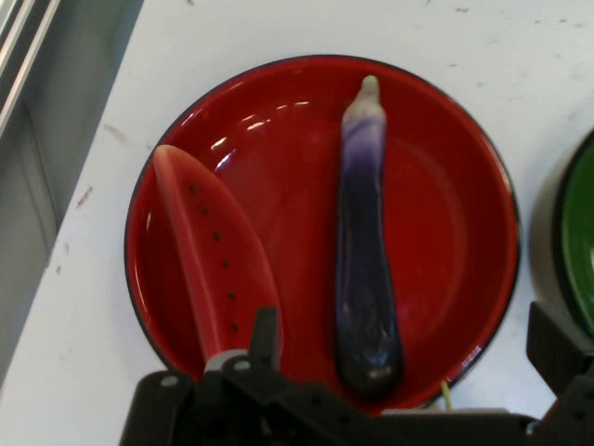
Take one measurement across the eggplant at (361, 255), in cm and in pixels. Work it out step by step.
Physical span ~ 18.4 cm
Edge pixels: (351, 103), (372, 398)
Span in the image = sqrt((372 - 351)**2 + (398 - 103)**2) = 296 px
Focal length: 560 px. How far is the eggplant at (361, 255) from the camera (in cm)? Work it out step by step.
Distance from the camera = focal length * physical span / span in the image = 560 * 18.4 / 296 = 34.8 cm
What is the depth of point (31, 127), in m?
0.636
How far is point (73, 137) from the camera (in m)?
0.720
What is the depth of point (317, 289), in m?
0.363
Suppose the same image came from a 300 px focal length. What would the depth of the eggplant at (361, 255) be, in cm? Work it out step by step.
Distance from the camera = focal length * physical span / span in the image = 300 * 18.4 / 296 = 18.6 cm
